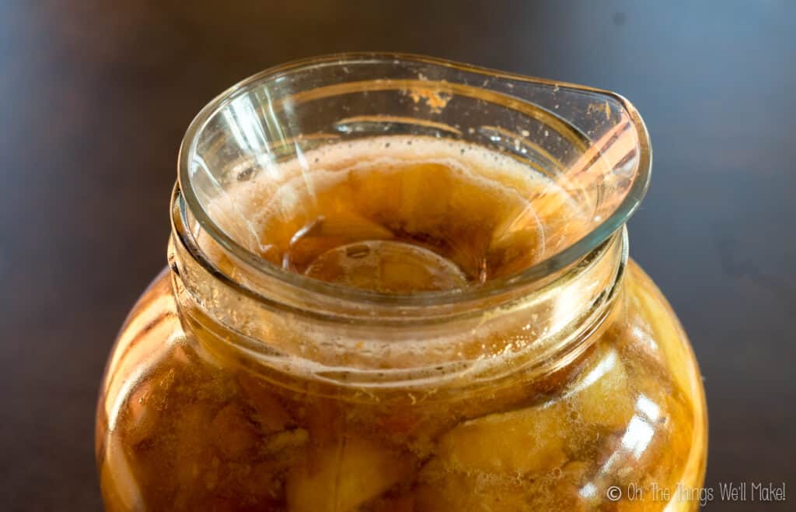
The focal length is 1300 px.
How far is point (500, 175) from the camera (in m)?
0.356
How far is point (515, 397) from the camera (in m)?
0.293
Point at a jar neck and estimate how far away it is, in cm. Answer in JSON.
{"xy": [389, 327], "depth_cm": 27.6}
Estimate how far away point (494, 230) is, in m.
0.348
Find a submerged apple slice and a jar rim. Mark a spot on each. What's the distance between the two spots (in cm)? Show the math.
Submerged apple slice: pixel (507, 441), depth ≈ 28.6 cm
Jar rim: pixel (423, 298), depth ≈ 27.2 cm
Gap across the image ≈ 3.7 cm
Depth gap = 28.6 − 27.2 = 1.4 cm
Straight-line distance = √(gap across the image² + depth gap²) = √(3.7² + 1.4²) = 4.0 cm
